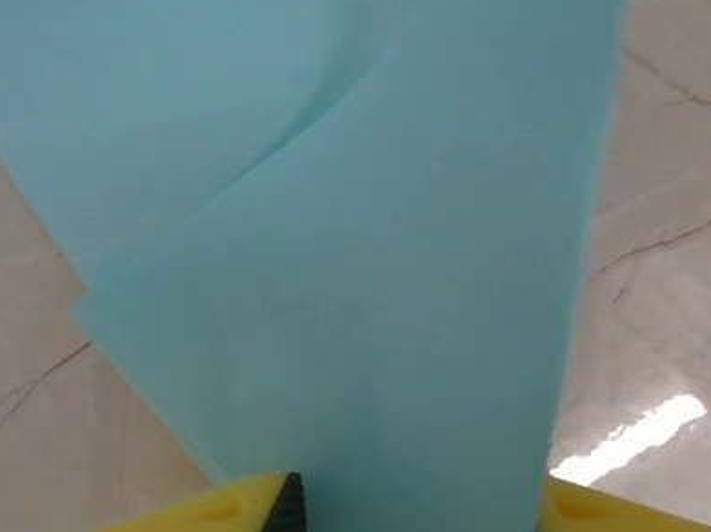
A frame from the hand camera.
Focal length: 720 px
Q: What's the depth of the surface at (x=571, y=291) in this frame (inches)? Roughly is fine. Format: JSON
A: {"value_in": 4}
Q: Depth of the paper at (x=348, y=166) from the viewer (inches)? Roughly is fine. Format: JSON
A: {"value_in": 4}
Q: Depth estimate for the surface at (x=340, y=240), please. Use inches. Roughly is fine. Format: JSON
A: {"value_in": 4}
